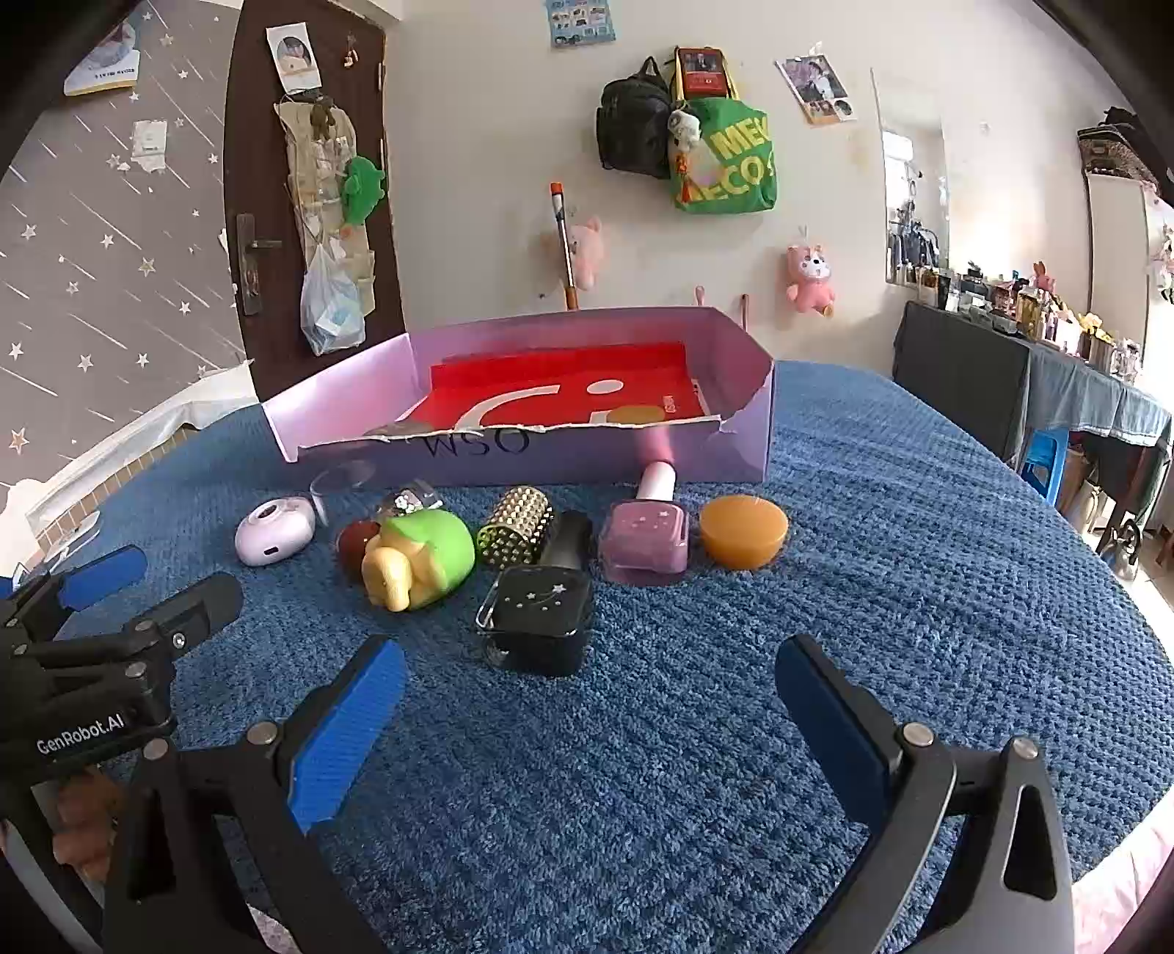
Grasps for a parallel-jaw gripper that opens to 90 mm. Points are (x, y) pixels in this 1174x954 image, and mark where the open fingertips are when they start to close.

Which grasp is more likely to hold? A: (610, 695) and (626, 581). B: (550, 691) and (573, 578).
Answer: B

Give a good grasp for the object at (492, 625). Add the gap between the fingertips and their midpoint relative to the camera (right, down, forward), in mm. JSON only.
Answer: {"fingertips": [[469, 616], [626, 636]], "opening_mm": 58, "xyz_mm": [-15, 41, 152]}

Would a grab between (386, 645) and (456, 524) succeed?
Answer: Yes

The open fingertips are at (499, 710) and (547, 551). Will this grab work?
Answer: No

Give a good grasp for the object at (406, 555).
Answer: [[340, 628], [470, 522]]

